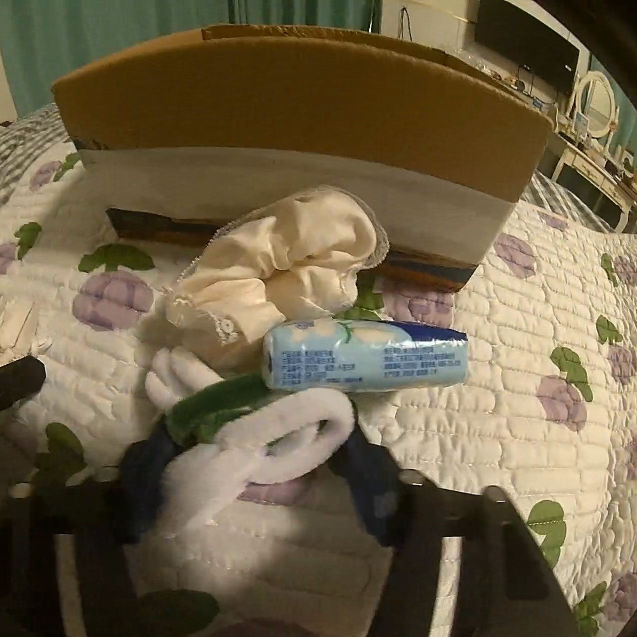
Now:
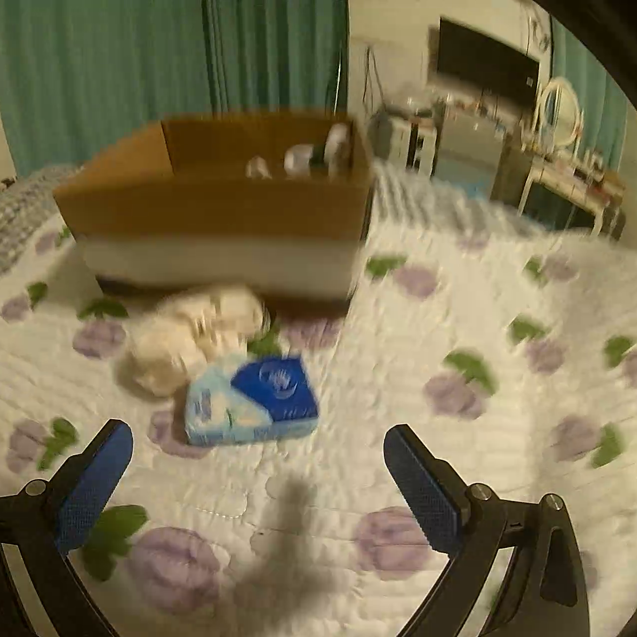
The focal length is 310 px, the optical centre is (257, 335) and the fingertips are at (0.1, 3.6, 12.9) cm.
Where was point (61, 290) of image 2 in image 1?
[58, 232]
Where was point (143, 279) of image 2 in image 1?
[184, 212]
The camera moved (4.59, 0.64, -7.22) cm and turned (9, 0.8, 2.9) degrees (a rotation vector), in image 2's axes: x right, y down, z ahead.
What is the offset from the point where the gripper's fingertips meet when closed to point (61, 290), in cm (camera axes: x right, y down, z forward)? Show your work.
In image 1: (58, 232)
Lens distortion: too large to triangulate
Depth by eye: about 26.5 cm
Right of the camera: about -19.9 cm
Down from the camera: about -4.5 cm
From the fingertips = (right, down, depth) - fingertips = (-19.9, -4.5, 26.5) - (0.1, 3.6, 12.9) = (-20.0, -8.1, 13.6) cm
Between the fingers? no
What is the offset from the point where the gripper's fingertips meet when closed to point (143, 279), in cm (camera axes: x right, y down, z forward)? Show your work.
In image 1: (184, 212)
Lens distortion: too large to triangulate
Depth by eye: about 21.8 cm
Right of the camera: about -8.6 cm
Down from the camera: about -4.2 cm
From the fingertips = (right, down, depth) - fingertips = (-8.6, -4.2, 21.8) - (0.1, 3.6, 12.9) = (-8.7, -7.8, 8.9) cm
Between the fingers? no
